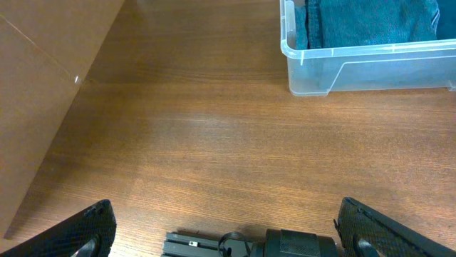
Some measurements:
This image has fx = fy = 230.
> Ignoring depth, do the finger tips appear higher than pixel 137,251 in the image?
yes
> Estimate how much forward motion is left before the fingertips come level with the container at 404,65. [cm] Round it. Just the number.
29
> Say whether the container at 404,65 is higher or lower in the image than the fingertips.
higher
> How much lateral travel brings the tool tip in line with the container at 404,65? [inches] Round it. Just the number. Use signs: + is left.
-11
